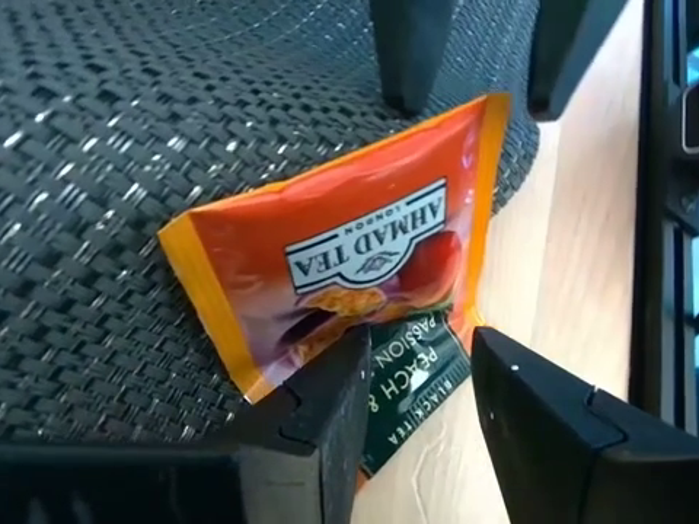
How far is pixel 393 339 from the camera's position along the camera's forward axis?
10.2 cm

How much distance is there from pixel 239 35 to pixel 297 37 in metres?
0.02

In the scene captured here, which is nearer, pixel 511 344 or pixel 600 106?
pixel 511 344

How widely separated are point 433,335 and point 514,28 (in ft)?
0.42

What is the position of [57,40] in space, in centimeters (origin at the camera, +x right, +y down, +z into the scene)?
(-5.6, -4.2, 9.1)

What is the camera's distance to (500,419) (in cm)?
8.5

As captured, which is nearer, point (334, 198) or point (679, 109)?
point (334, 198)

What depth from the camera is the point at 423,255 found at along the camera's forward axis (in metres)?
0.09

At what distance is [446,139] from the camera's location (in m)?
0.08

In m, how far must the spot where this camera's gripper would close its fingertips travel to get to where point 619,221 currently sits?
0.14

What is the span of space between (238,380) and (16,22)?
0.08 meters

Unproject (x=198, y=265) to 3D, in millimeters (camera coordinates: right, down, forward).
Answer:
(-25, 1, 78)

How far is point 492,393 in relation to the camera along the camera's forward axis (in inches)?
3.45

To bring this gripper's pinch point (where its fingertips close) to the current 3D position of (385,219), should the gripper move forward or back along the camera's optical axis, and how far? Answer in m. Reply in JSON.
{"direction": "back", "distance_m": 0.025}

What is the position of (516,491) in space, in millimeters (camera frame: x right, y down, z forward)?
(29, 40, 79)

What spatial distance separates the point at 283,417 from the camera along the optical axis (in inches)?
2.53

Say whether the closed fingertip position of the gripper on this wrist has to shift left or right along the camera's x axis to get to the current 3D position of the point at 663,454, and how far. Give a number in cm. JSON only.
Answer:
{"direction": "right", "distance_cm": 2.2}

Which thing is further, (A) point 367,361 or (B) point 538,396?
(A) point 367,361

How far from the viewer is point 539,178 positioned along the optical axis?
17.0cm

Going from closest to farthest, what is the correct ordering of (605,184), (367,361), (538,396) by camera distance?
(538,396), (367,361), (605,184)

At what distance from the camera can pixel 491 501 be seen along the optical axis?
0.392ft

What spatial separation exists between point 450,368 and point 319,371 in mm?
42

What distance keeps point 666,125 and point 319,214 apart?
8.84 inches

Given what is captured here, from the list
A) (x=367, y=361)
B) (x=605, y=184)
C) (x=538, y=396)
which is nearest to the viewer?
(x=538, y=396)

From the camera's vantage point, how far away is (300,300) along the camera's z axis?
8.6 centimetres

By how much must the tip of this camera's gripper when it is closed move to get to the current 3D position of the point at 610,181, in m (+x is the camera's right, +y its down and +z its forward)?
(0.098, -0.055, 0.088)
